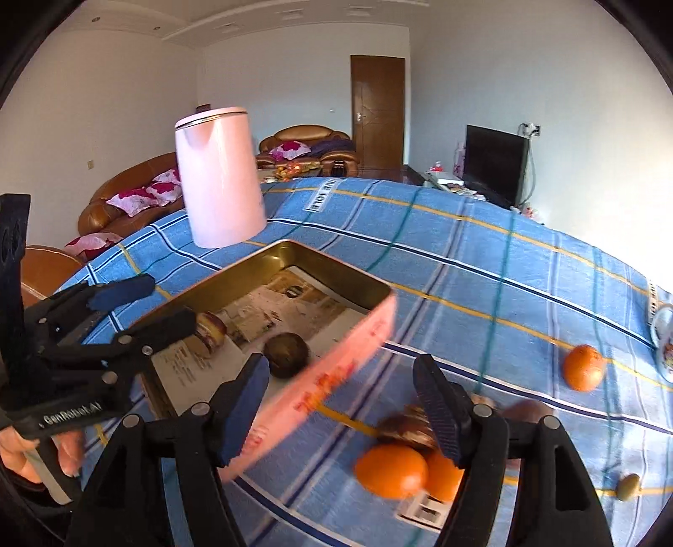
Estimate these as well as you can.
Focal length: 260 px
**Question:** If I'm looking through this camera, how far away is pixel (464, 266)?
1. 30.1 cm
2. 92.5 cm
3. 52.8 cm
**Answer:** 1.

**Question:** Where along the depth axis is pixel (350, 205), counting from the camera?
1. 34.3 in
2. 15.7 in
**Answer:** 2.

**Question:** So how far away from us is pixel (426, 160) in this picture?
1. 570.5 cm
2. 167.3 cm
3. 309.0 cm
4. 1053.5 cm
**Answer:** 3.

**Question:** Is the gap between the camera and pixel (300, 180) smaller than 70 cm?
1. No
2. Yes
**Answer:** 2.

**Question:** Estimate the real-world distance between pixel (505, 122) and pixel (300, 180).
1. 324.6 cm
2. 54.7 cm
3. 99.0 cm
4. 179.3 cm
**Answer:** 4.

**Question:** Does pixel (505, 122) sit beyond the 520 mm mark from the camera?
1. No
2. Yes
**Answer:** 2.

